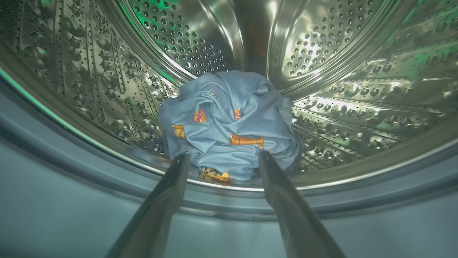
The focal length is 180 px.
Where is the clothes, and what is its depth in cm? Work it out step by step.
Pixel: (229, 122)
Opposite edges: (217, 72), (242, 181)
Size in pixels = √((242 - 217)² + (181 - 72)²) = 112 px
True size ≈ 12.0 cm
Distance = focal length × true size / size in pixels = 180 × 12.0 / 112 = 19.3 cm
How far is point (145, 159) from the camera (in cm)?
16.6
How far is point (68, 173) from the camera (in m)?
0.12
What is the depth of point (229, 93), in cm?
17.6
